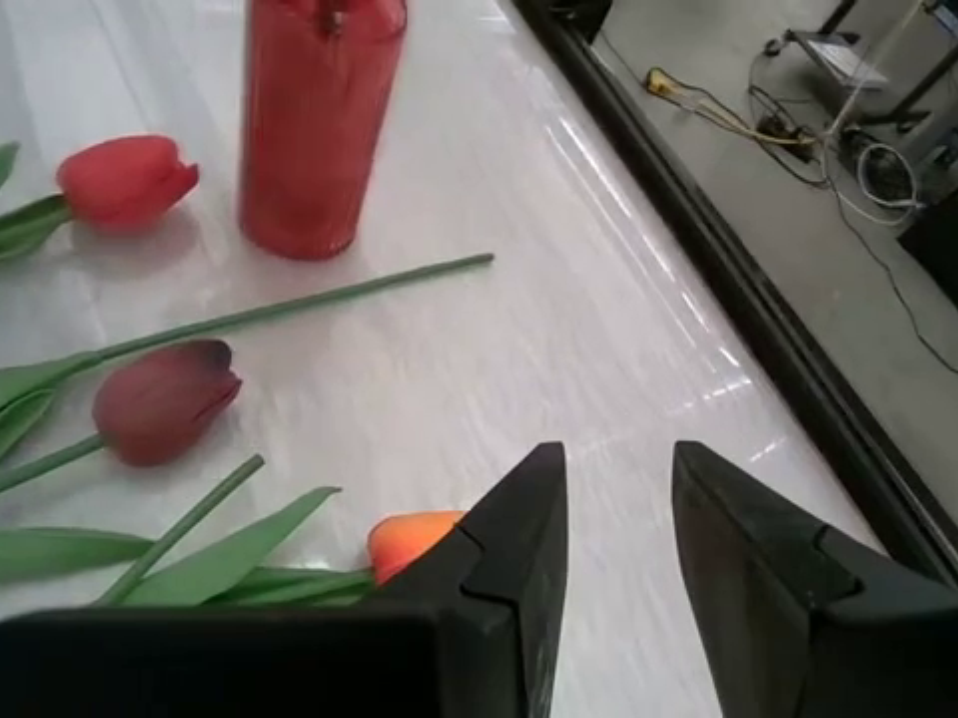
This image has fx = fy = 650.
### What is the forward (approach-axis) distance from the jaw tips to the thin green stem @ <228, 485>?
I'd say 10 cm.

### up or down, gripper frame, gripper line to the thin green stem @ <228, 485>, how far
Nudge it 6 cm down.

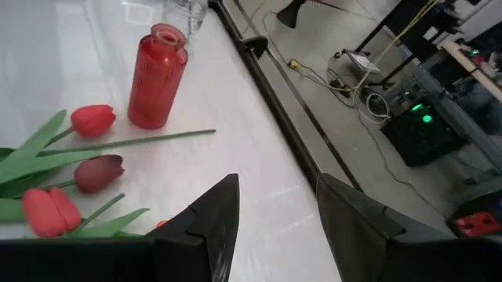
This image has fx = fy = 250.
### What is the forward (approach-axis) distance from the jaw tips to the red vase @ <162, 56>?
I'd say 18 cm.

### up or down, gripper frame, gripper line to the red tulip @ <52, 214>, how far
Nudge it 8 cm down.

